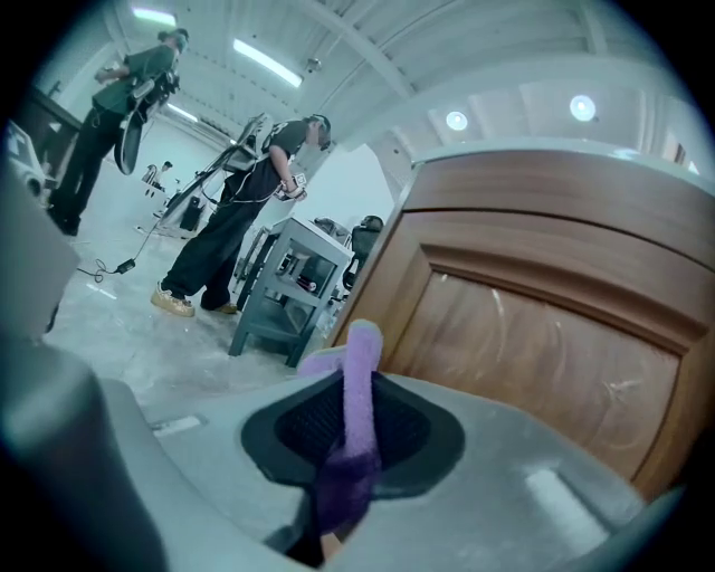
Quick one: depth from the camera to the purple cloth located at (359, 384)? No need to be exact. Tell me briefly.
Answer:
About 88 mm from the camera.
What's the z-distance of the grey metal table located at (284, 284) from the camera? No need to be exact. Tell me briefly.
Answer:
814 mm.
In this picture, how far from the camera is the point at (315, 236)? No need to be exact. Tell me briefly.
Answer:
816 mm or so.
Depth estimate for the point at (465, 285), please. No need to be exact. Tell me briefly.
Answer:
Looks like 101 mm.
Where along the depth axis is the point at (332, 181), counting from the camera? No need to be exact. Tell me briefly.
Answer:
The depth is 2832 mm.
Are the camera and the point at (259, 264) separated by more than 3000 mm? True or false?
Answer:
False.
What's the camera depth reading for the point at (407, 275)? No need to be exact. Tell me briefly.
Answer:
That's 130 mm.
